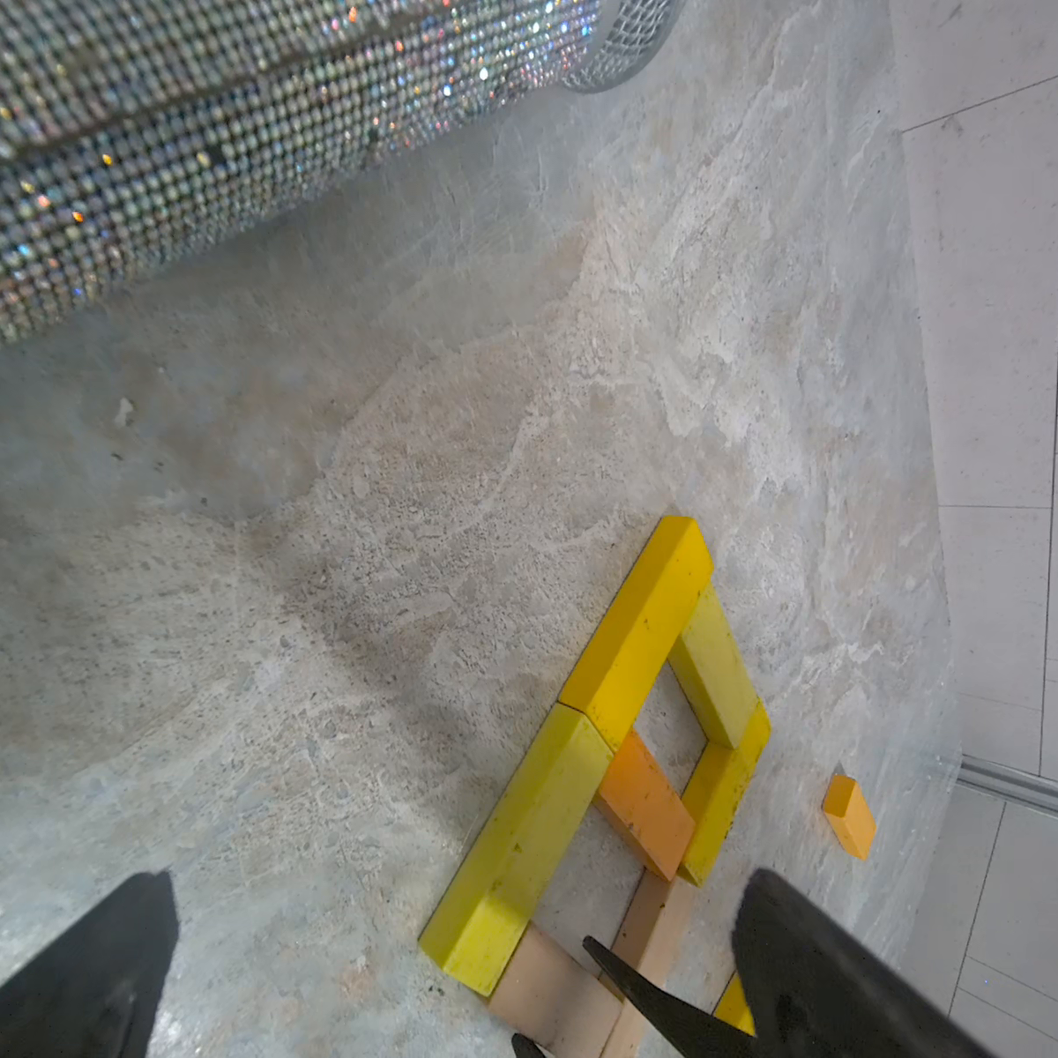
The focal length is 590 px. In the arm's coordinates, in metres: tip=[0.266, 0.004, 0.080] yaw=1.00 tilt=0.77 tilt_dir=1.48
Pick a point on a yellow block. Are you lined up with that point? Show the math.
Yellow block: at (480, 920)
Spot straight below the gripper: (272, 742)
Error right in the picture ≈ 0.059 m
Error up in the picture ≈ -0.068 m
Picture right, in the arm's axes = (cos(yaw), sin(yaw)) = (cos(1.00), sin(1.00)) = (0.540, 0.841)
Picture up, in the arm's axes = (-sin(yaw), cos(yaw)) = (-0.841, 0.540)
Move = error right × picture right + error up × picture up = 0.059 × (0.540, 0.841) + (-0.068) × (-0.841, 0.540) = (0.089, 0.013) m
New position = tip + move = (0.266, 0.004) + (0.089, 0.013) = (0.355, 0.017) m
Length of the move = √(0.089² + 0.013²) = 0.090 m
Lined up (within 0.02 m)? 0.090 ≥ 0.02, so no
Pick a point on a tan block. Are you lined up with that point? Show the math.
Tan block: at (551, 997)
Spot straight below the gripper: (272, 742)
Error right in the picture ≈ 0.094 m
Error up in the picture ≈ -0.115 m
Picture right, in the arm's axes = (cos(yaw), sin(yaw)) = (cos(1.00), sin(1.00)) = (0.540, 0.841)
Picture up, in the arm's axes = (-sin(yaw), cos(yaw)) = (-0.841, 0.540)
Move = error right × picture right + error up × picture up = 0.094 × (0.540, 0.841) + (-0.115) × (-0.841, 0.540) = (0.147, 0.017) m
New position = tip + move = (0.266, 0.004) + (0.147, 0.017) = (0.413, 0.021) m
Length of the move = √(0.147² + 0.017²) = 0.148 m
Lined up (within 0.02 m)? 0.148 ≥ 0.02, so no
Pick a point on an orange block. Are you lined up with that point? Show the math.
Orange block: at (639, 802)
Spot straight below the gripper: (272, 742)
Error right in the picture ≈ 0.145 m
Error up in the picture ≈ -0.063 m
Picture right, in the arm's axes = (cos(yaw), sin(yaw)) = (cos(1.00), sin(1.00)) = (0.540, 0.841)
Picture up, in the arm's axes = (-sin(yaw), cos(yaw)) = (-0.841, 0.540)
Move = error right × picture right + error up × picture up = 0.145 × (0.540, 0.841) + (-0.063) × (-0.841, 0.540) = (0.131, 0.088) m
New position = tip + move = (0.266, 0.004) + (0.131, 0.088) = (0.397, 0.092) m
Length of the move = √(0.131² + 0.088²) = 0.158 m
Lined up (within 0.02 m)? 0.158 ≥ 0.02, so no
